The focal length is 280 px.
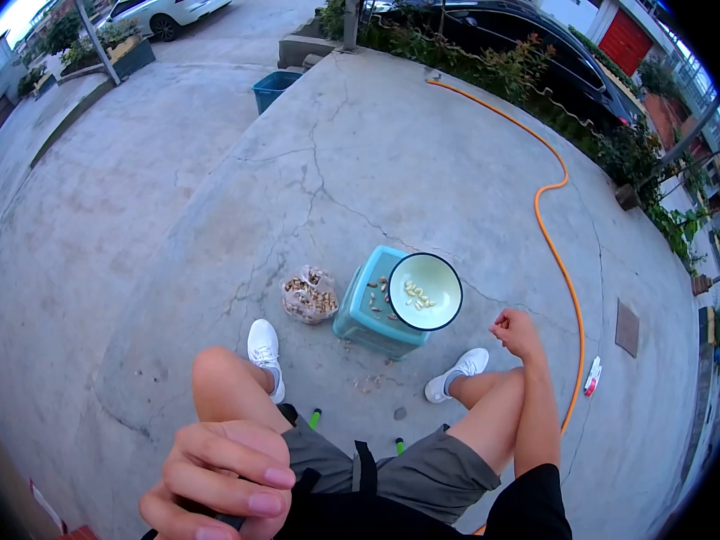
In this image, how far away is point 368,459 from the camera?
0.492m

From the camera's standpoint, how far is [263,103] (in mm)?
1524

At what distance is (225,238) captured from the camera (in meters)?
1.020

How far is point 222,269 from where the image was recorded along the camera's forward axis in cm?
97.2

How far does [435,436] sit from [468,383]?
215 mm

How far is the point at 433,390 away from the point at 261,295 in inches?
27.74

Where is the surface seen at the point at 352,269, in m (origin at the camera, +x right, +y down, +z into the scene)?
(-0.029, -0.003, 1.010)

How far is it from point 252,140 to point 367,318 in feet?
3.585

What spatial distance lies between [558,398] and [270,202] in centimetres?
156.1

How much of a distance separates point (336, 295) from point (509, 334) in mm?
595

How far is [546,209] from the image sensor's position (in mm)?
1248

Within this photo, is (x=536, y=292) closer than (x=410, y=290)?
No

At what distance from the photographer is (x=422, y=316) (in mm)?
644

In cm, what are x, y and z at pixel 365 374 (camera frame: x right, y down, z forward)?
(2.4, 36.0, 90.9)

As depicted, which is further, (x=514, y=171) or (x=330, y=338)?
(x=514, y=171)

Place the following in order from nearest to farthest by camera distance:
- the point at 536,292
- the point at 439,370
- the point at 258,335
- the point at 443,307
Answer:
the point at 443,307, the point at 258,335, the point at 439,370, the point at 536,292

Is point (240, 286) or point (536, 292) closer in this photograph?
point (240, 286)

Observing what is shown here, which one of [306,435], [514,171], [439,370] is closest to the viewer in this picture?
[306,435]

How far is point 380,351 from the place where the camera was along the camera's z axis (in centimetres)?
93.7

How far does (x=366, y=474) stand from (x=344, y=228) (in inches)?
34.10

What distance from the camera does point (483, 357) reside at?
3.035 ft

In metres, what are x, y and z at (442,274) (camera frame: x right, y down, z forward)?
(0.215, 0.013, 0.699)

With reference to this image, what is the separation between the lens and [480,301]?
106.5 centimetres
